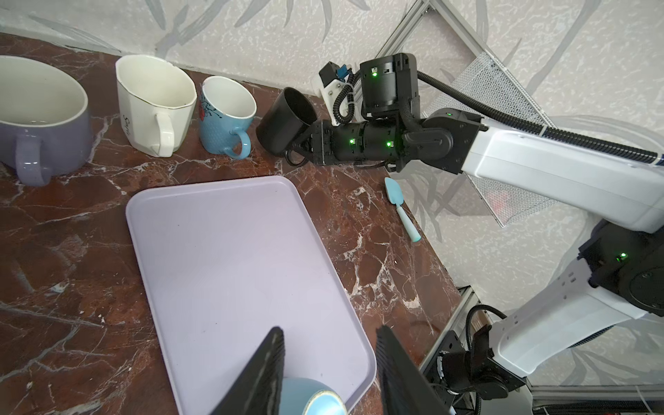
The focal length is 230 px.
If you were moving the blue mug seen at (x=227, y=104) instead, would you move it right or left, as the camera sees it, to put it dead centre?
Options: left | right
right
Reading across the image the way English is read, which one comes earlier, the black mug seen at (x=289, y=117) or the cream mug seen at (x=155, y=87)?
Options: the black mug | the cream mug
the cream mug
For someone standing across from the camera and looking straight back at it, is the cream mug seen at (x=155, y=87) to the left or right of the black mug seen at (x=289, y=117)?
Options: left | right
right
